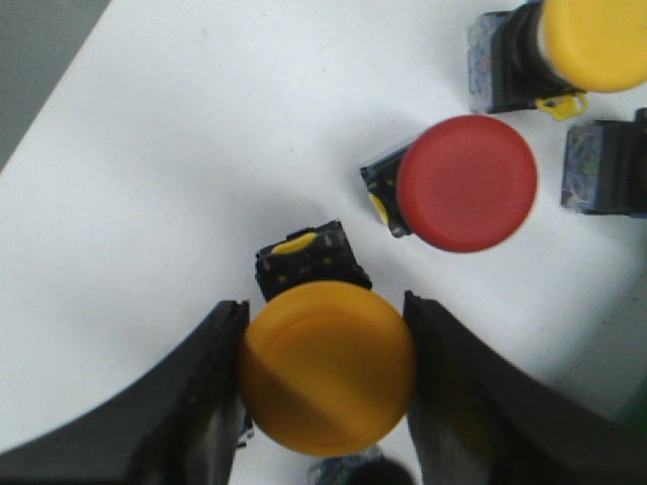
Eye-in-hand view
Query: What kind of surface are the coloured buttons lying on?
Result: They are lying on a plain, pale, flat surface that looks like a tabletop.
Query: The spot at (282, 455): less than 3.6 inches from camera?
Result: nope
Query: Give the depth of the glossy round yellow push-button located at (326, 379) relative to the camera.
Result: 4.2 inches
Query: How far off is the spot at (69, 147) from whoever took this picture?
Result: 7.8 inches
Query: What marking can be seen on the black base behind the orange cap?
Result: The black base has a yellow mark on it.
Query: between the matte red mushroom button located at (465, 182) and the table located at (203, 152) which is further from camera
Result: the table
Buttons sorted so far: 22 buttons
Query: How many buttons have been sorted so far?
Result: 22 buttons
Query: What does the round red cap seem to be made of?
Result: The round red cap seems to be made of plastic.
